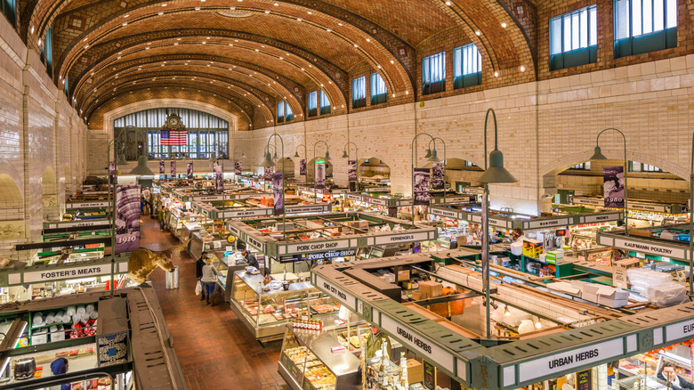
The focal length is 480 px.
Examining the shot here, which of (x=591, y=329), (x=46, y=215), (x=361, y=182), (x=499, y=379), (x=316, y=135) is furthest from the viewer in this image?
(x=316, y=135)

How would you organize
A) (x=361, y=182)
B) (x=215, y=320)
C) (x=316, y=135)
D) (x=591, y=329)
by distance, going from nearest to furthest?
(x=591, y=329)
(x=215, y=320)
(x=361, y=182)
(x=316, y=135)

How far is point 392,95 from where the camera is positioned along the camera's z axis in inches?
886

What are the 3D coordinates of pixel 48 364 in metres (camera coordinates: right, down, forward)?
(-3.36, 1.91, 5.37)

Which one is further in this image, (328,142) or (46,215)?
(328,142)

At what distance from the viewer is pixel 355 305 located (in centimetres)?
531

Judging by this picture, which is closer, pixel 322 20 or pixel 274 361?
pixel 274 361

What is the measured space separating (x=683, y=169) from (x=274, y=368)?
10.9 m

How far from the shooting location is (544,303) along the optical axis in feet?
17.5

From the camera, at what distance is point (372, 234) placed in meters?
9.45

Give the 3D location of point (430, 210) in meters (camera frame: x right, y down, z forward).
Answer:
(2.46, 0.46, 14.11)

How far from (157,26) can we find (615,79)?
18.8 m

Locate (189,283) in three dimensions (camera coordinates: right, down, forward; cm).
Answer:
(-491, 277, 1493)

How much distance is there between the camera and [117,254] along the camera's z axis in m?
7.86

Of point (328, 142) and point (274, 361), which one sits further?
point (328, 142)

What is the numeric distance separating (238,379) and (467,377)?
5902 mm

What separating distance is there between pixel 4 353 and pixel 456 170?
77.5 ft

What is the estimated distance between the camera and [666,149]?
12227 mm

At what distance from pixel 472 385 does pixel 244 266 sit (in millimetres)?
9789

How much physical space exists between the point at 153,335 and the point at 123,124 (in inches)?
1715

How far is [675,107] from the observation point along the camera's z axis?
12.0 meters

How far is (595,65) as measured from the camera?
548 inches

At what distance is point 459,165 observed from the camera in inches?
1045
